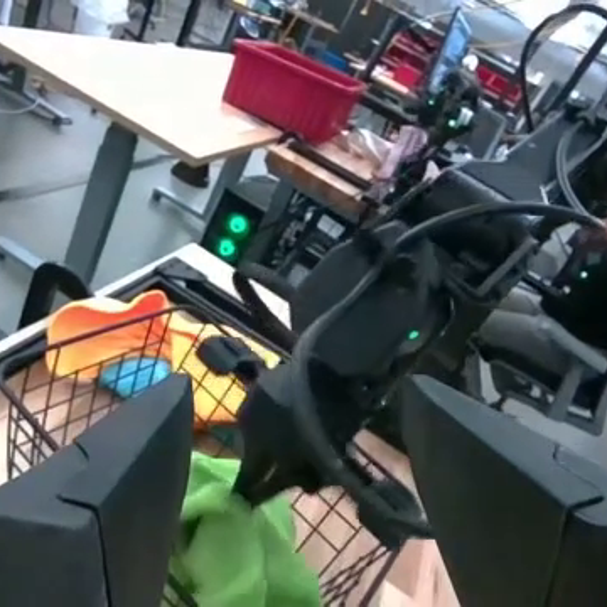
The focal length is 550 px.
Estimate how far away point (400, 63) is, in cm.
323.6
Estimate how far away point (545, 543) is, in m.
0.063
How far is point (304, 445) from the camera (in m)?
0.320
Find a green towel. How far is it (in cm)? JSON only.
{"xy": [238, 565], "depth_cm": 36.7}
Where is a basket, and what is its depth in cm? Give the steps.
Location: (282, 86)
Opposite edges: (234, 62), (347, 119)
Span in pixels = sqrt((347 - 234)^2 + (119 - 62)^2) = 127 px
Actual span: about 46.2 cm
Distance = focal length * actual span / span in pixels = 550 * 46.2 / 127 = 200.1 cm
